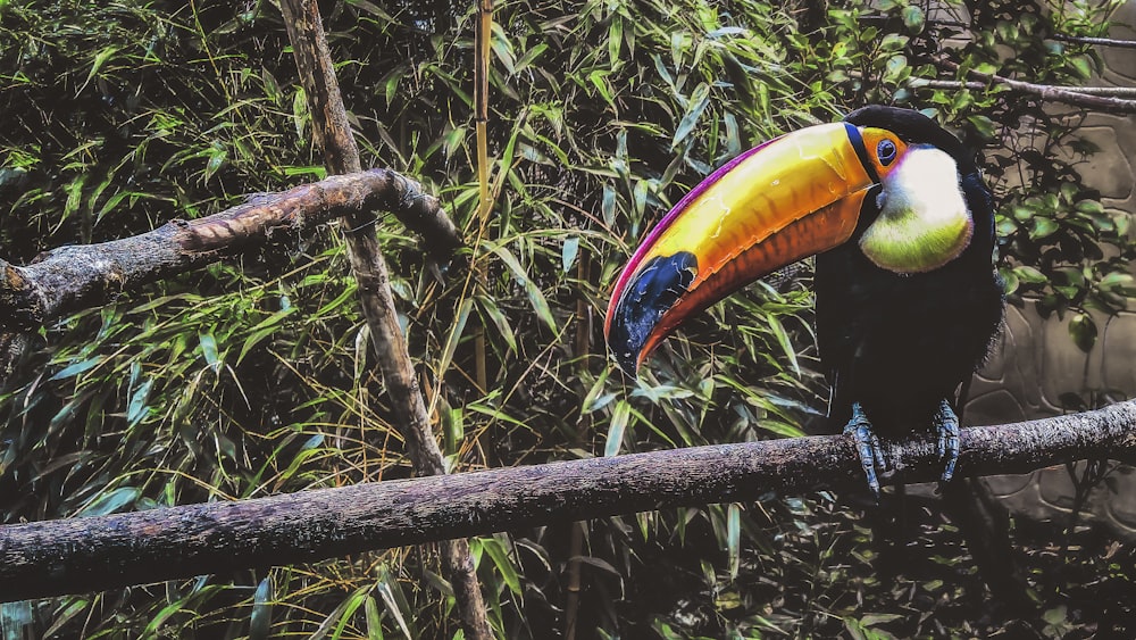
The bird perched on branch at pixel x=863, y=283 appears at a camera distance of 0.74 meters.
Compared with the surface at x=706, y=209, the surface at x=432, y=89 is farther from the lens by 0.23 meters.
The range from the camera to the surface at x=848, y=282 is 0.75 meters.
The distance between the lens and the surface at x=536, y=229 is 0.89 meters.
